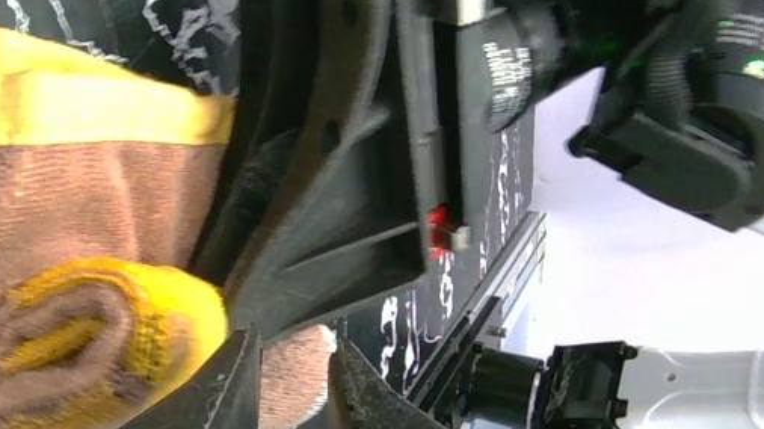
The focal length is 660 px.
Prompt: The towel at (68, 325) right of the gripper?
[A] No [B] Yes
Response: [A] No

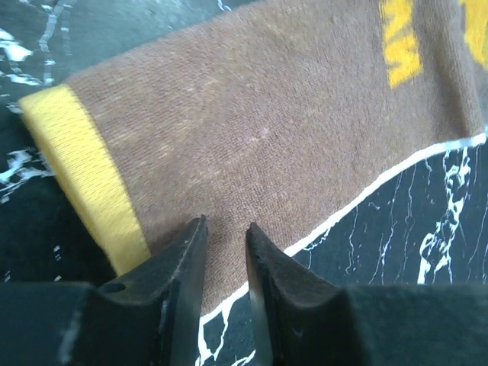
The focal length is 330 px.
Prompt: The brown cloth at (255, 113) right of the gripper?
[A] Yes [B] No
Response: [A] Yes

